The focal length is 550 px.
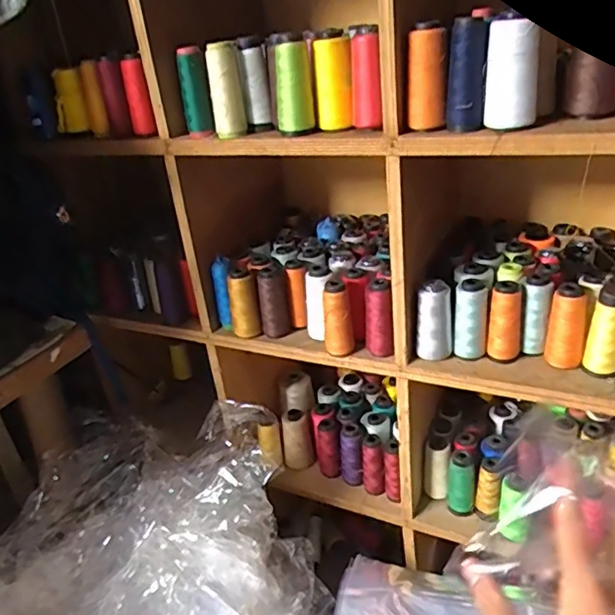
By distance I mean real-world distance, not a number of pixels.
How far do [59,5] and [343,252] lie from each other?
52.7 centimetres

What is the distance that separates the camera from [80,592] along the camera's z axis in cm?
83.9

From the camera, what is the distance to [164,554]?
813mm

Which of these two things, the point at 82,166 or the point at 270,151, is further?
the point at 82,166

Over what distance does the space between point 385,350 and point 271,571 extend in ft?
1.271

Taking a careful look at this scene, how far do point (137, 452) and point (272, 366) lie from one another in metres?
0.298

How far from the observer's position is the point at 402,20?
601mm

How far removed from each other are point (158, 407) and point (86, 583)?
1.557 feet

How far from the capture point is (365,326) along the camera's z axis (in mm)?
831

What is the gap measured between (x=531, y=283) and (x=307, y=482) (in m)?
0.537

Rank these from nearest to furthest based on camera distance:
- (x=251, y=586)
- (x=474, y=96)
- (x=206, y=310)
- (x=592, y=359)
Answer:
(x=474, y=96), (x=592, y=359), (x=251, y=586), (x=206, y=310)

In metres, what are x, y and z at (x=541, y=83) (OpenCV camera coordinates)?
(0.255, -0.244, 0.596)

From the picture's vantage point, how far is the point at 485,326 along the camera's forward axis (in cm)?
75.4

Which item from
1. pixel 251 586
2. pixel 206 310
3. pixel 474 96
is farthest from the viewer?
pixel 206 310

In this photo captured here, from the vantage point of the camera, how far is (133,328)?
1.009 m

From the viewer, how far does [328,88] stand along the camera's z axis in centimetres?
68.2

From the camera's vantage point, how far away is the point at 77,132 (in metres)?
0.881

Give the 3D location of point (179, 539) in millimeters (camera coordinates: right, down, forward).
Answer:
(-194, 351, 828)

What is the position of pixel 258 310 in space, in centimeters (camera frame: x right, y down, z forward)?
(-7.9, 0.5, 87.9)

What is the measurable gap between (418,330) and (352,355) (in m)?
0.110

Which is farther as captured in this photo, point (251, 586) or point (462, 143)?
point (251, 586)

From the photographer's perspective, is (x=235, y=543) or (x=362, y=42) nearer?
(x=362, y=42)

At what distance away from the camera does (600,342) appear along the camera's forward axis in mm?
697
